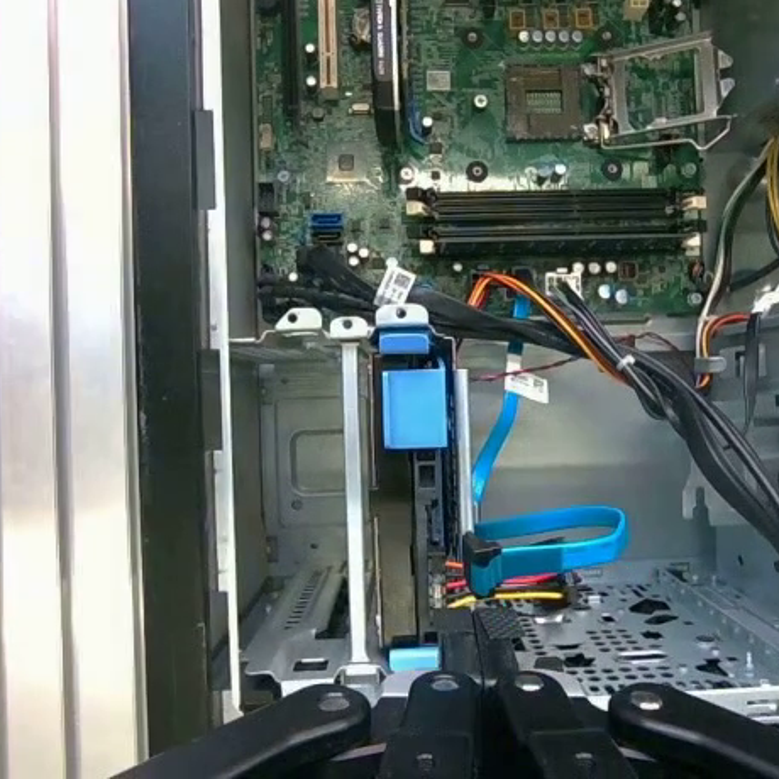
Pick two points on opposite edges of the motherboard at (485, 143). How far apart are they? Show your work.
True size ≈ 23.5 cm
Opposite edges: (256, 143), (698, 143)
Size in the image = 698 - 256 = 442 px
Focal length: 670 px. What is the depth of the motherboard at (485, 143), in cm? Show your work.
Depth = focal length · true size / size in the image = 670 · 23.5 / 442 = 35.6 cm
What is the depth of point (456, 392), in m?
0.234
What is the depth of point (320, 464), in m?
0.376
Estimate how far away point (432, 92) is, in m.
0.368
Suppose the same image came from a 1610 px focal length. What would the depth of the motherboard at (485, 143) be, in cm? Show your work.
Depth = focal length · true size / size in the image = 1610 · 23.5 / 442 = 85.6 cm
